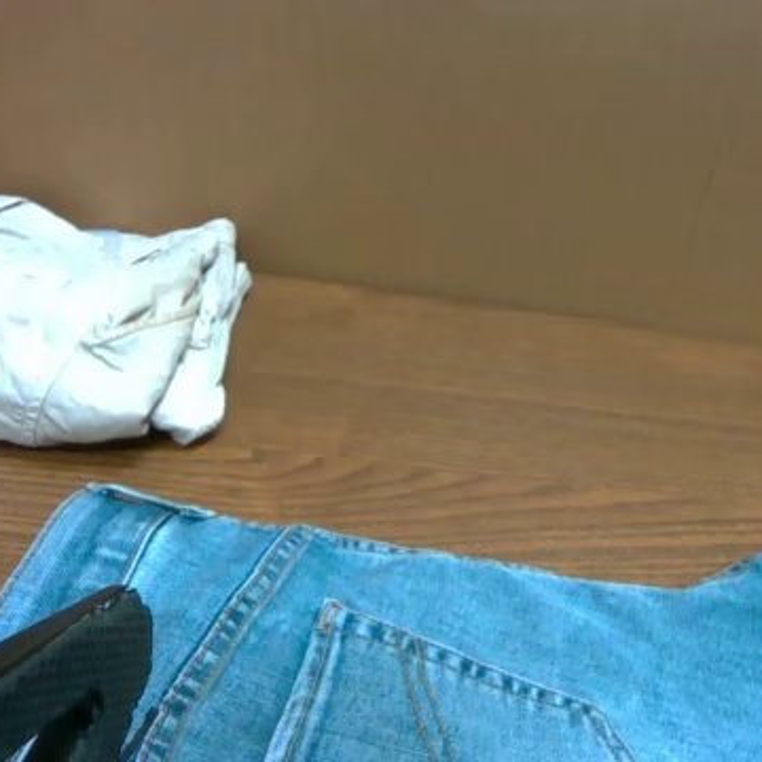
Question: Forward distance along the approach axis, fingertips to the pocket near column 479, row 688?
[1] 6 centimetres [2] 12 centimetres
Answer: 2

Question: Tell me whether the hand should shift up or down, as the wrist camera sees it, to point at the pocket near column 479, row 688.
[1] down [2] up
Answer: 1

